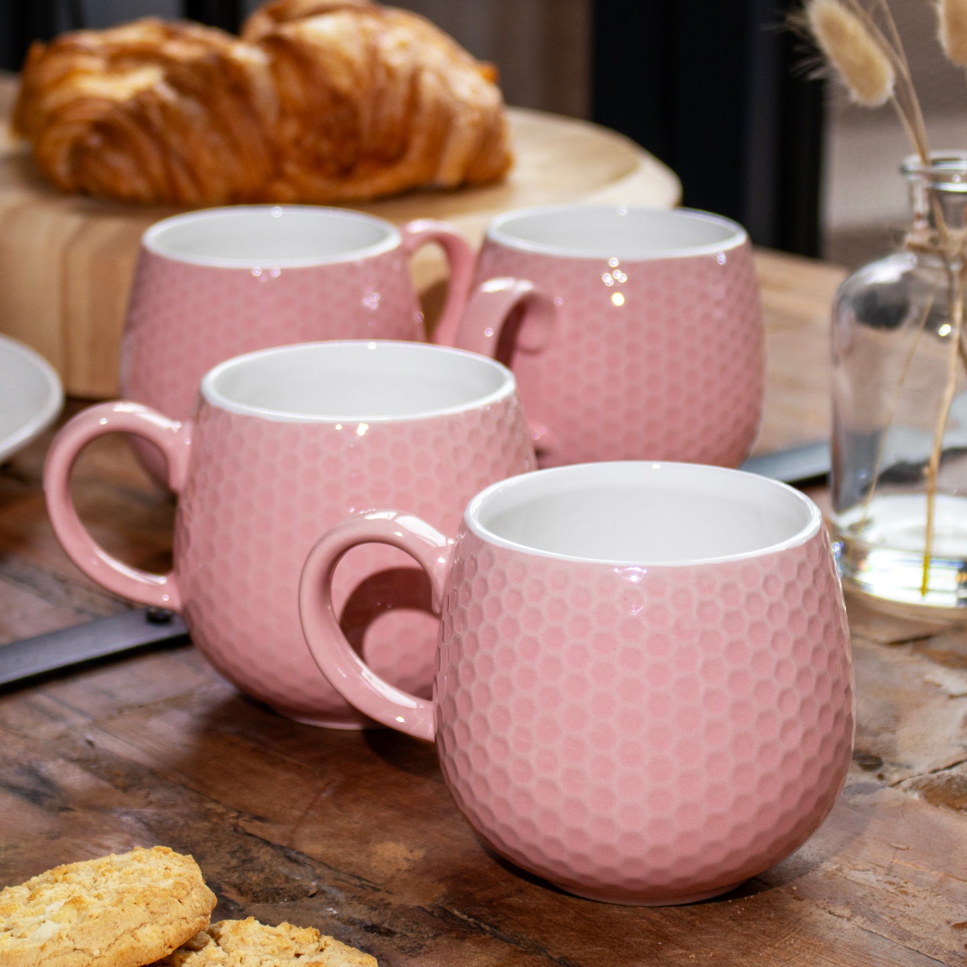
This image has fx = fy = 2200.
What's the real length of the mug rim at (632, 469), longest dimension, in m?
0.082 m
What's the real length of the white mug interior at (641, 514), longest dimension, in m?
0.086 m
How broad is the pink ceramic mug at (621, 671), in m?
0.097 m
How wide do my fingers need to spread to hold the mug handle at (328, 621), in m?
0.033 m
